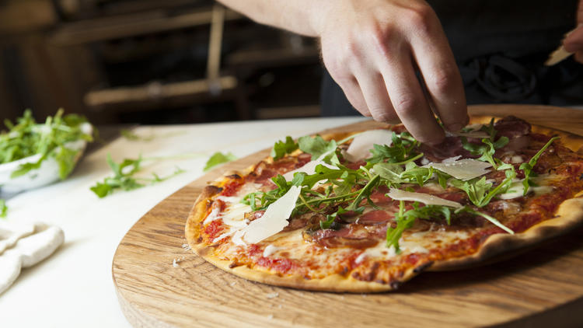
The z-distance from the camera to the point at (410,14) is 54.0 cm.
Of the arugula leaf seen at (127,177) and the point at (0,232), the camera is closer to the point at (0,232).
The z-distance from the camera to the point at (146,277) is 54.0 cm.
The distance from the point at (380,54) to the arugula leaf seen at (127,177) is 32.0 cm.
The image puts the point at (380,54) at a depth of 54.5 cm.
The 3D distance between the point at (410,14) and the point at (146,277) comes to 25.2 cm.
